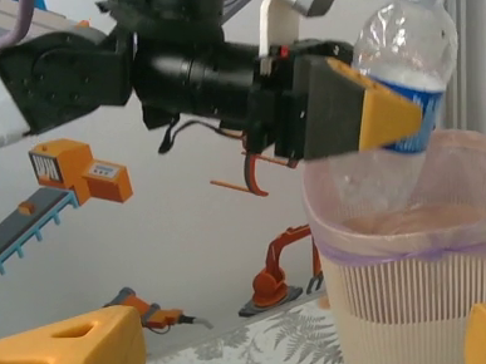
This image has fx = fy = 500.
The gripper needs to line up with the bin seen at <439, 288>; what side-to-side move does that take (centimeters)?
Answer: right by 13
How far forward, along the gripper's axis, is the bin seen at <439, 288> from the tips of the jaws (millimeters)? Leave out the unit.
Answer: 281
